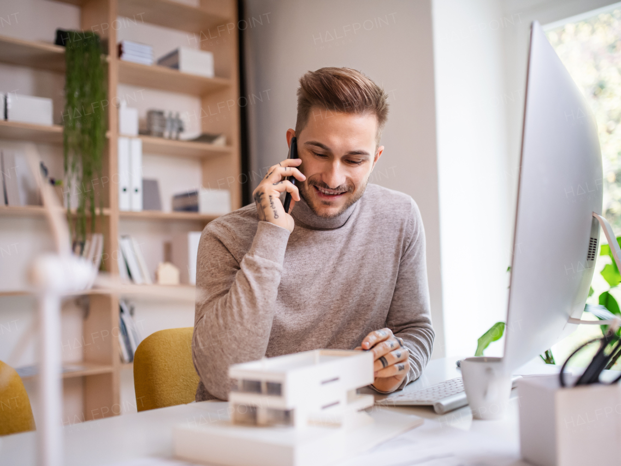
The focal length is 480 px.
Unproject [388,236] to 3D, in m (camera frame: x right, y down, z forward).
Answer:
(0.22, 0.01, 1.34)

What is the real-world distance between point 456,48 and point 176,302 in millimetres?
1943

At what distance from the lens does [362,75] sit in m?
1.28

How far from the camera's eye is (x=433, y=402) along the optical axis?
2.61ft

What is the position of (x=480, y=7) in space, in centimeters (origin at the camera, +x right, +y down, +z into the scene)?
(75, -100, 214)

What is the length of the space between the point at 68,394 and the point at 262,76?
2.04 m

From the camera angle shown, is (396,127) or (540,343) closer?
(540,343)

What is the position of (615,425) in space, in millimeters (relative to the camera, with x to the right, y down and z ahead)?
(338, 213, 535)

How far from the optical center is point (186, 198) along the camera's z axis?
8.78 ft

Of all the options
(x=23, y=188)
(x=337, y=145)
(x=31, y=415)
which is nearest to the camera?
(x=31, y=415)

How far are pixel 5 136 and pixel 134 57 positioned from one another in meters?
0.73

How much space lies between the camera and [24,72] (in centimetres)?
234

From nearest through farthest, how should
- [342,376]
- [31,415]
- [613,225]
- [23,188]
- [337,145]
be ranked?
[342,376] < [31,415] < [337,145] < [613,225] < [23,188]

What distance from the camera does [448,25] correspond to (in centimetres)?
204

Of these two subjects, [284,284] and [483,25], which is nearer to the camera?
[284,284]

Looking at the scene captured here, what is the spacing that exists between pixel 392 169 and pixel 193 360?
4.61ft

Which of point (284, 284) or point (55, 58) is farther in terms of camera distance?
point (55, 58)

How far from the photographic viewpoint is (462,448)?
0.63 metres

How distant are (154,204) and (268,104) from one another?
893 millimetres

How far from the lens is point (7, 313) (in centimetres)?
226

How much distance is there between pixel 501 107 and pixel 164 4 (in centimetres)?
183

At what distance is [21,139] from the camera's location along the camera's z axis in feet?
7.54

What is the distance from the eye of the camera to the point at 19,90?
2328 mm
